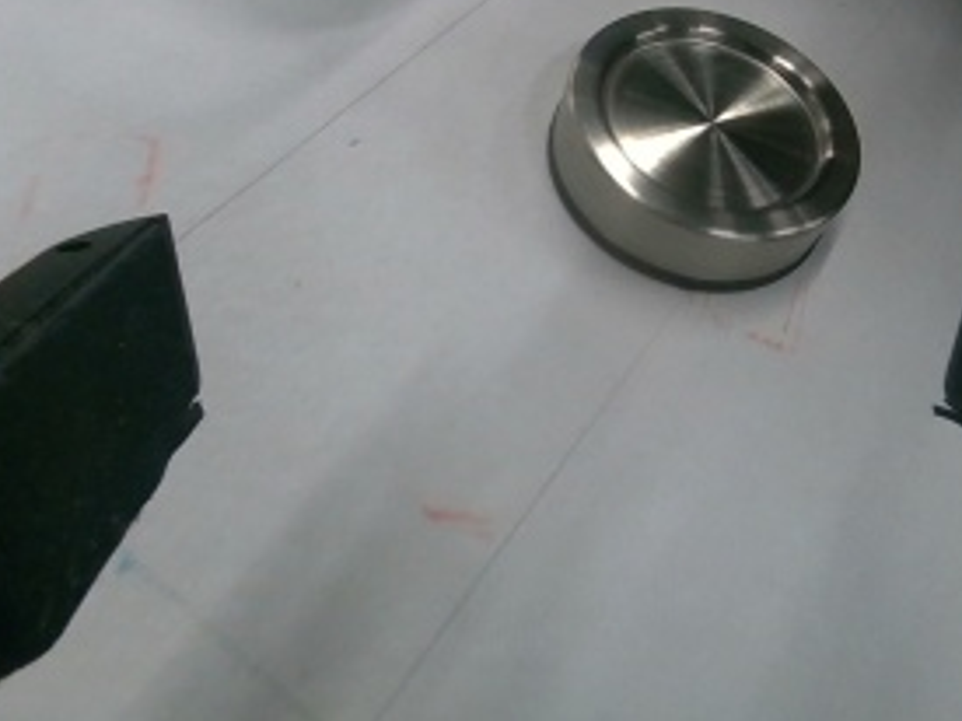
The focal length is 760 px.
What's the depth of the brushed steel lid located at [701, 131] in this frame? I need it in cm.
18 centimeters
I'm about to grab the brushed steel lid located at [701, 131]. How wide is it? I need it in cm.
7 centimeters
